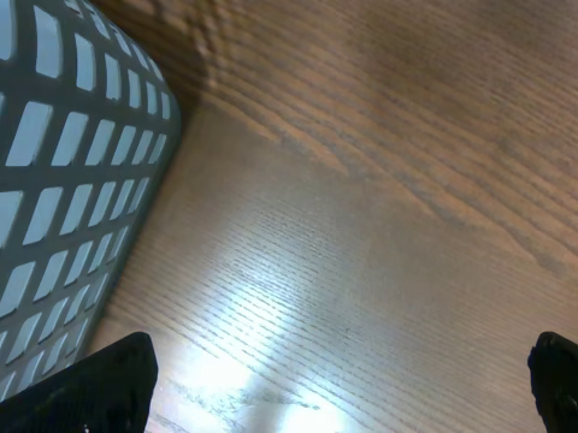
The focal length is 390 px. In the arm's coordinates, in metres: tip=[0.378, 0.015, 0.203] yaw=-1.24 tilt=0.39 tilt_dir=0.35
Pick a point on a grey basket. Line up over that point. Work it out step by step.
Grey basket: pixel (66, 118)
Going straight down, the gripper lands at: (340, 241)
Gap right in the picture ≈ -0.109 m
Gap up in the picture ≈ 0.068 m
Picture right, in the arm's axes = (cos(yaw), sin(yaw)) = (cos(-1.24), sin(-1.24)) = (0.325, -0.946)
Picture up, in the arm's axes = (-sin(yaw), cos(yaw)) = (0.946, 0.325)
Move = gap right × picture right + gap up × picture up = -0.109 × (0.325, -0.946) + 0.068 × (0.946, 0.325) = (0.029, 0.125) m
Target = tip + move = (0.378, 0.015) + (0.029, 0.125) = (0.407, 0.140) m
Length of the move = √(0.029² + 0.125²) = 0.128 m
Lined up already (within 0.02 m)? 0.128 ≥ 0.02, so no
